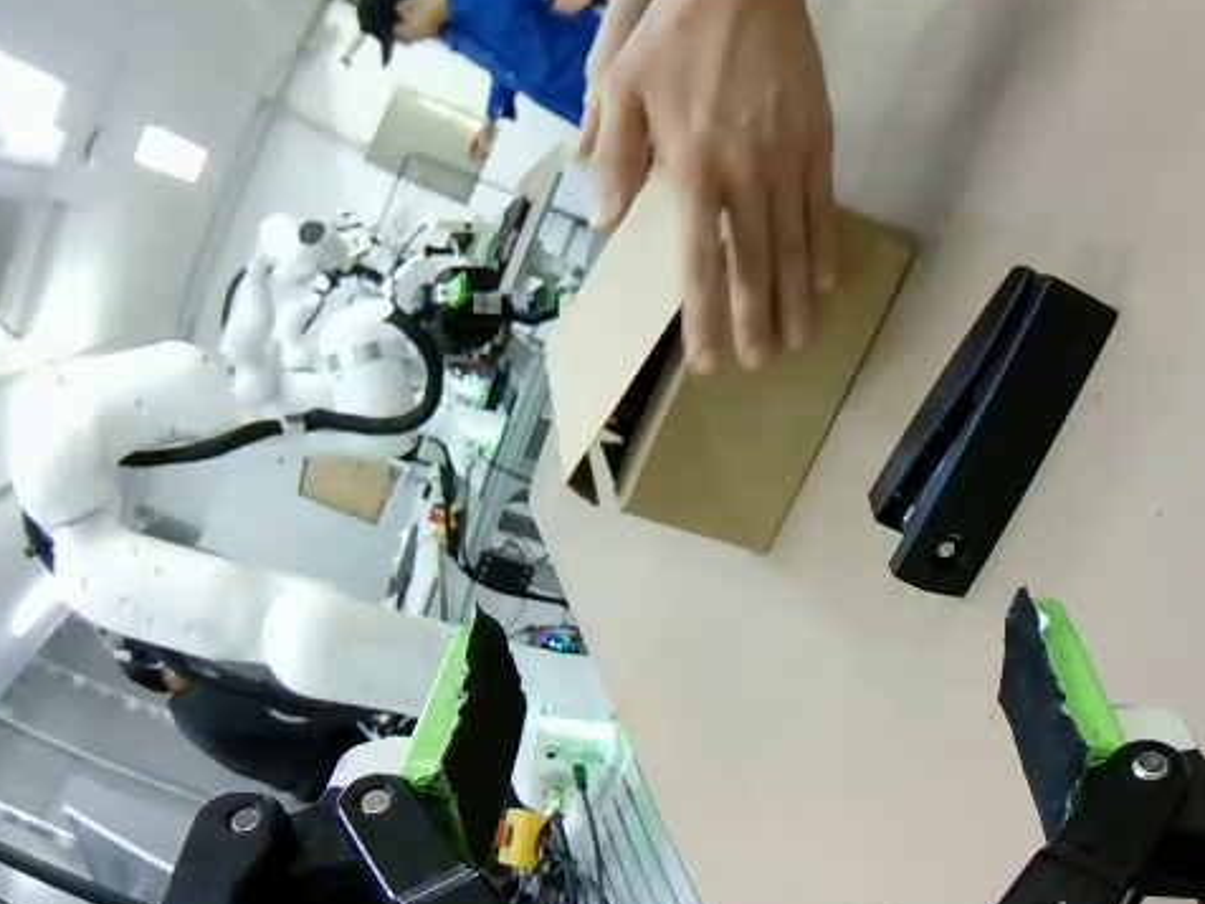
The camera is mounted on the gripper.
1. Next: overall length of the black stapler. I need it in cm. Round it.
12 cm
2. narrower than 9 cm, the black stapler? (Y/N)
Y
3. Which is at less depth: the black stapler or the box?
the black stapler
